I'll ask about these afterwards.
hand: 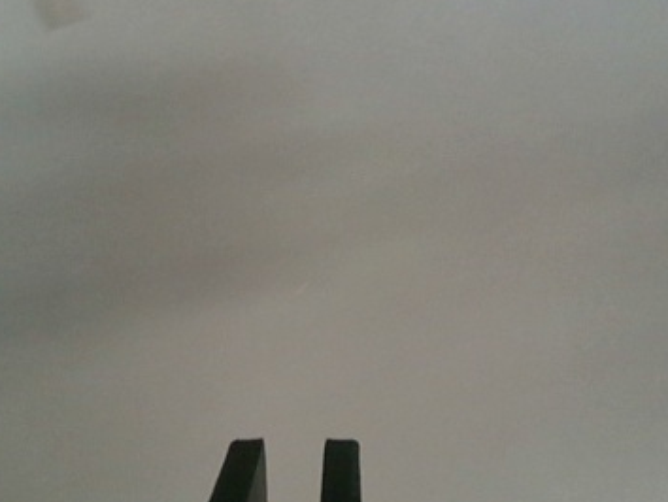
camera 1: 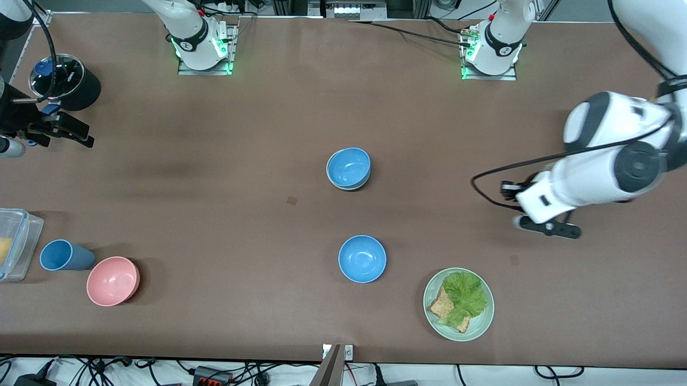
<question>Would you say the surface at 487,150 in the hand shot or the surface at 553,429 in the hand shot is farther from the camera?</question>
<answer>the surface at 553,429 in the hand shot</answer>
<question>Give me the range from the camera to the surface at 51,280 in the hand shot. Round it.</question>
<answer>41cm</answer>
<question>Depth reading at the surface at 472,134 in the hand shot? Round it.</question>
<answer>40cm</answer>
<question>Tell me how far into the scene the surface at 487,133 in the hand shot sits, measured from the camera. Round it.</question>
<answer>40cm</answer>
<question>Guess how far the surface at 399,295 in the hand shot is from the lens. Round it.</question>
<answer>43cm</answer>
